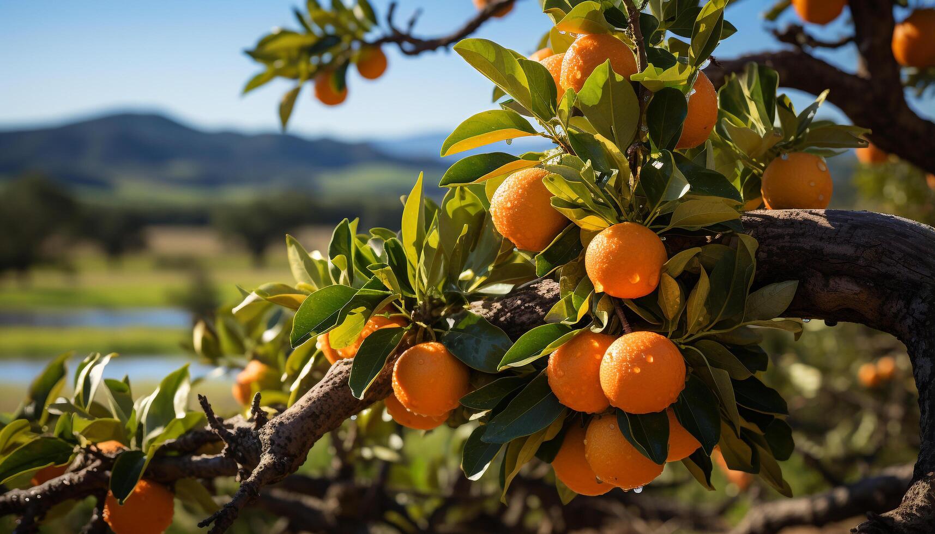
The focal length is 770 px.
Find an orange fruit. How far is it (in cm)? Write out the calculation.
Position in the image: (643, 372)
Opposite edges: (600, 377), (685, 368)
Span in the image = sqrt((685 - 600)^2 + (377 - 368)^2) = 85 px
Physical span: about 6.7 cm
Depth = focal length * physical span / span in the image = 770 * 6.7 / 85 = 60.7 cm
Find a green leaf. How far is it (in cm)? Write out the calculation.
Position in the image: (486, 131)
Opposite edges: (442, 143), (528, 121)
Span in the image = sqrt((528 - 442)^2 + (143 - 121)^2) = 89 px
Physical span: about 7.9 cm
Depth = focal length * physical span / span in the image = 770 * 7.9 / 89 = 68.3 cm
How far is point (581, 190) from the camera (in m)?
0.616
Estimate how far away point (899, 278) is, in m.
0.669
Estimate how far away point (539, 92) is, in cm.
66.9
